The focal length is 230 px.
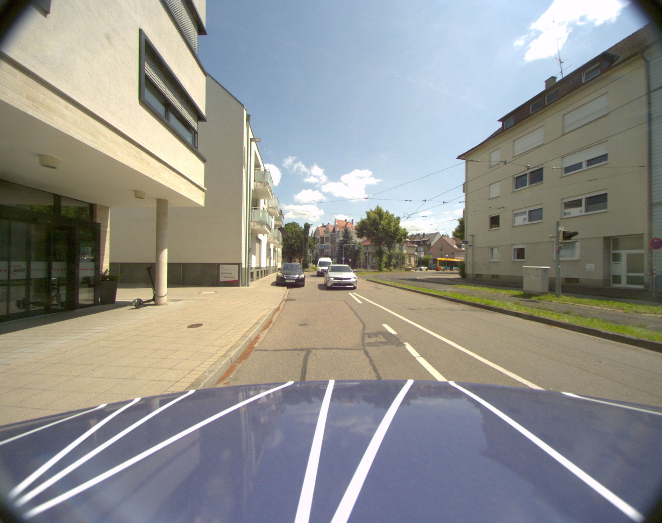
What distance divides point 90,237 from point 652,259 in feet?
81.7

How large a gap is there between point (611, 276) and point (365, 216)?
29.9 meters

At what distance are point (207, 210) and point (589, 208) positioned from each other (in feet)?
79.6

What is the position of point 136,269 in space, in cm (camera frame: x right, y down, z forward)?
(-1282, 34, 1523)

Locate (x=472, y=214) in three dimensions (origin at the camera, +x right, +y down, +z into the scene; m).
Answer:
(14.55, -5.16, 24.18)

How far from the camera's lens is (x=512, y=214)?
20111 millimetres

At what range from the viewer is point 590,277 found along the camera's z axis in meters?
15.1

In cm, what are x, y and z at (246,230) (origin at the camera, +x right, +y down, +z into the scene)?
(-505, -200, 1372)

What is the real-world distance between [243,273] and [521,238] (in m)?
22.0

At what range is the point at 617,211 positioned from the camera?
13.9 m

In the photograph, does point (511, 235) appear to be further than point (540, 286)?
Yes

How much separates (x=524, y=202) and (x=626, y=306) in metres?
15.0

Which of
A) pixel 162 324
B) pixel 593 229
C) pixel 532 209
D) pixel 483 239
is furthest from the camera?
pixel 483 239

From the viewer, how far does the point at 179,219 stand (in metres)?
14.2

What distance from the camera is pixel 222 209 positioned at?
44.4 ft

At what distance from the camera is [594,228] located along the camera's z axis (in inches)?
588

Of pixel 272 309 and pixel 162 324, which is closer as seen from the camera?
pixel 162 324

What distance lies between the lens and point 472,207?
2427cm

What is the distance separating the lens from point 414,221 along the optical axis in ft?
80.3

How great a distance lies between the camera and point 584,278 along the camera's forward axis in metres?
15.5

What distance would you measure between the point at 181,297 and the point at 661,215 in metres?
24.3

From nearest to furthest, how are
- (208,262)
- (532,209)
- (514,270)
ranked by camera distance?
(208,262) < (532,209) < (514,270)

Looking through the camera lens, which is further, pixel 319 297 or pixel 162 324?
pixel 319 297
